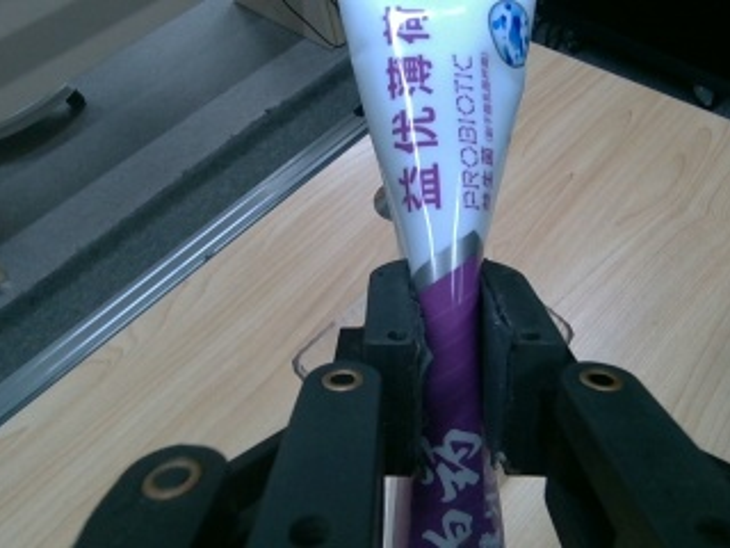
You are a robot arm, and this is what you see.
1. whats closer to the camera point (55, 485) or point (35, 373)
point (55, 485)
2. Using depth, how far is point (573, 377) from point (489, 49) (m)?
about 0.060 m
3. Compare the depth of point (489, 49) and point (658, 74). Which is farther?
point (658, 74)
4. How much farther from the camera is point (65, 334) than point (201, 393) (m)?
about 0.813 m
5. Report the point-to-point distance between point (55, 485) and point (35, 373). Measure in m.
about 0.945 m
